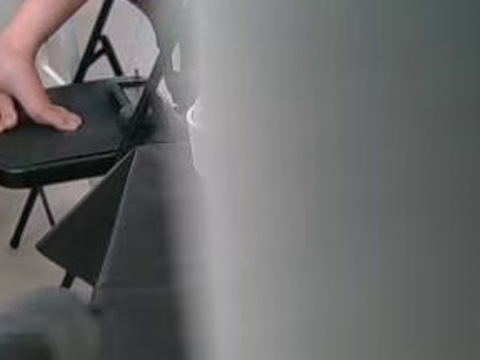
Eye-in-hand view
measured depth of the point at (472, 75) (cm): 6.6
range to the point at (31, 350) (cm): 7.7
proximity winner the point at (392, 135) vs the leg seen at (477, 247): point at (392, 135)
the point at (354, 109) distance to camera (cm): 7.2
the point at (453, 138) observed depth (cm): 7.0
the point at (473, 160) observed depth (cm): 7.1
